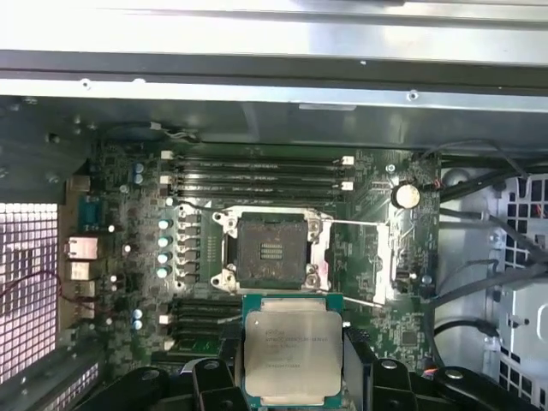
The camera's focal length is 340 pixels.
the green motherboard at (129,274) vs the cpu at (293,351) depth delta - 15 centimeters.
dist the green motherboard at (129,274) to the cpu at (293,351) - 20 centimeters.
the surface at (293,80) depth - 14 centimeters.
the socket at (270,250) distance from the surface at (117,322) - 15 centimeters.
the socket at (270,250) camera distance - 29 centimeters.
the surface at (519,98) distance to camera - 14 centimeters.
